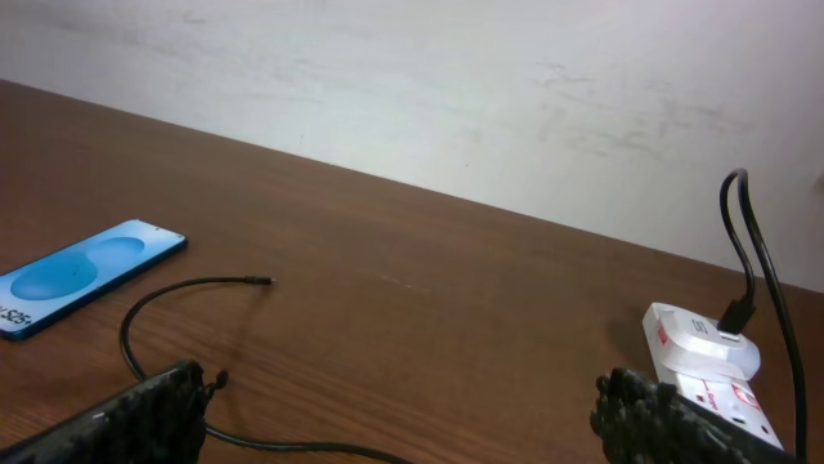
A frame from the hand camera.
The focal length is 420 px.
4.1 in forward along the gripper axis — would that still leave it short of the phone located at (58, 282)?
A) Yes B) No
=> A
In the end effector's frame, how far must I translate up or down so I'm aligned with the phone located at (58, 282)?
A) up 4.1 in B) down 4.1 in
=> B
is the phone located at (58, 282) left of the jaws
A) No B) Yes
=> B
